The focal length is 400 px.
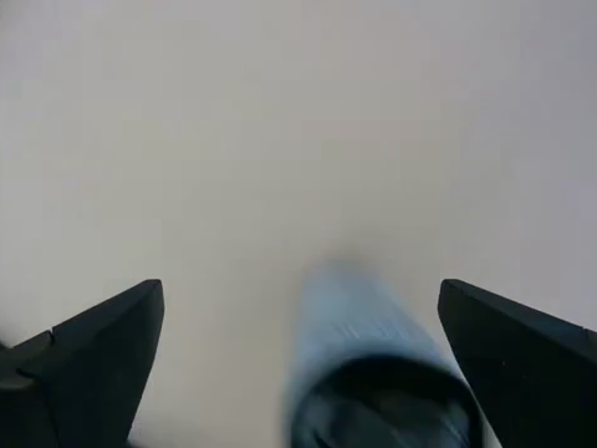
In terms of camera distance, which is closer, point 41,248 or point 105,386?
point 105,386

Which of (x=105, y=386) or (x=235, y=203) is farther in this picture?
(x=235, y=203)

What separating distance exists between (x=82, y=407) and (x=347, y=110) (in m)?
0.214

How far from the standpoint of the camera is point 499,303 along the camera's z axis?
0.303 feet

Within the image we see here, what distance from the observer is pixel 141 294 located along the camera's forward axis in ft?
0.303

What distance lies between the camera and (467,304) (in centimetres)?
9.8

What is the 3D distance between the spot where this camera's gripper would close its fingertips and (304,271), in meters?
0.134

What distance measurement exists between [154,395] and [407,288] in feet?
0.550

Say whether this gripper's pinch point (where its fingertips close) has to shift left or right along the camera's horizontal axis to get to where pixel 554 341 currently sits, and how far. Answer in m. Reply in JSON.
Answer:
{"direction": "right", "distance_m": 0.044}

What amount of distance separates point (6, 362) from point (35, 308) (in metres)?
0.215

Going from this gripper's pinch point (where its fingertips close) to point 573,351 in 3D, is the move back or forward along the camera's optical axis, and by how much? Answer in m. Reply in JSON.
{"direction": "back", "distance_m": 0.040}

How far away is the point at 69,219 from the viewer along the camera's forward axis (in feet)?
0.774

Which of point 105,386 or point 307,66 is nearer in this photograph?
point 105,386

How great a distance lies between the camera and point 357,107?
0.799 feet

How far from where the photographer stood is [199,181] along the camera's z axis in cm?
23.9

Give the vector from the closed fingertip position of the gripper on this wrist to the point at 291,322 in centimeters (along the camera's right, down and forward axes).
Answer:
(-0.5, 4.0, 13.4)

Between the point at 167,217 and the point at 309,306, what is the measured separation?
0.333 ft

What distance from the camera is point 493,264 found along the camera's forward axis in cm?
24.9

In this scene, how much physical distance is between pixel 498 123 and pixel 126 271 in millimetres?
240

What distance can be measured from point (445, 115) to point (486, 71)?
3.5 cm

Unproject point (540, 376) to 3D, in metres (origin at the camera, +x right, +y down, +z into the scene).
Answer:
(0.044, 0.028, 0.077)

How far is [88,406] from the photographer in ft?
0.221

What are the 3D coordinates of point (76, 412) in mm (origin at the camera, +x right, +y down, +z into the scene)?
(-37, 32, 64)

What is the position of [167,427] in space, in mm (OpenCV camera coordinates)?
(-82, 126, 241)

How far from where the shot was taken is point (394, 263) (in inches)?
9.69
